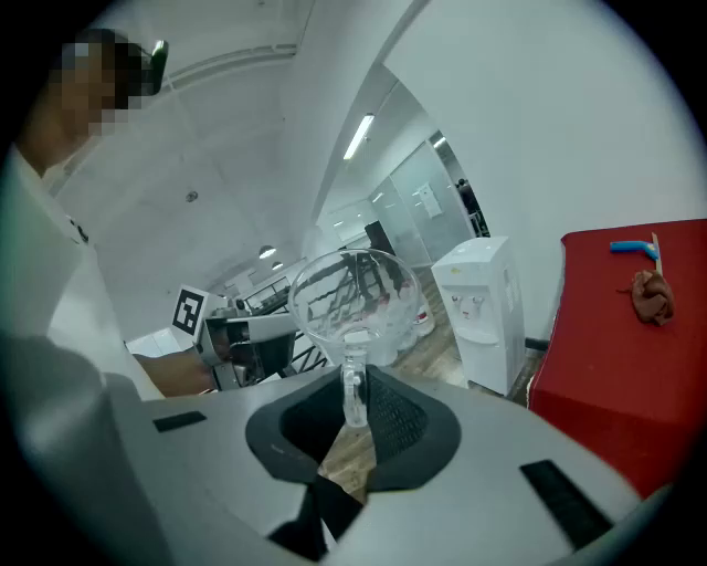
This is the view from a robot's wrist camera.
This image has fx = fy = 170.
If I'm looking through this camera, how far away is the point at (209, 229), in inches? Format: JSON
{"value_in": 120.6}
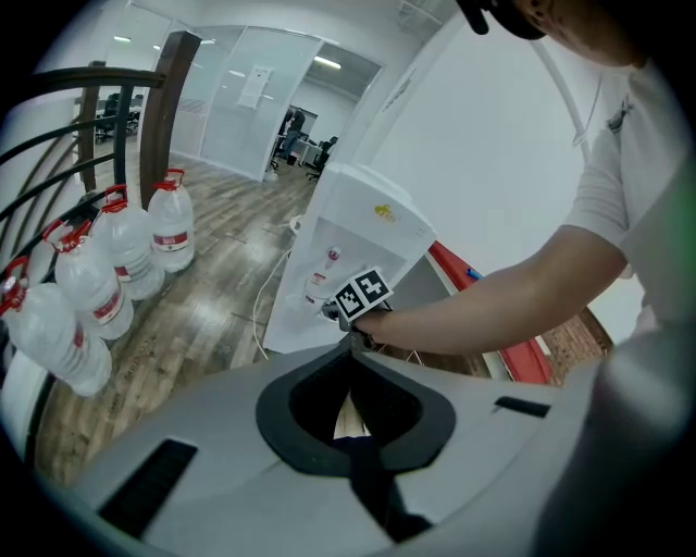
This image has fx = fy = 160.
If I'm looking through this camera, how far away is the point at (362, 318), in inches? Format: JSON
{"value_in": 12.4}
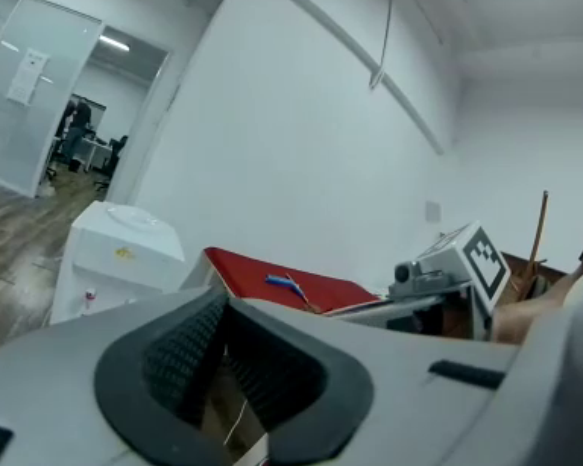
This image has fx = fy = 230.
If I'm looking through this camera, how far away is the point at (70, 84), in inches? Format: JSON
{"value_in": 57.5}
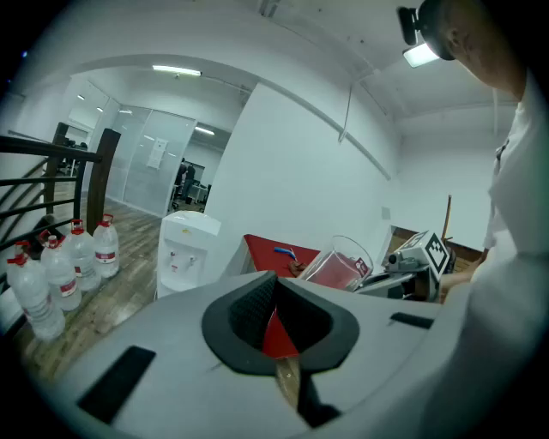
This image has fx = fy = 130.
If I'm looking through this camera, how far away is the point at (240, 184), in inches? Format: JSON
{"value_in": 40.2}
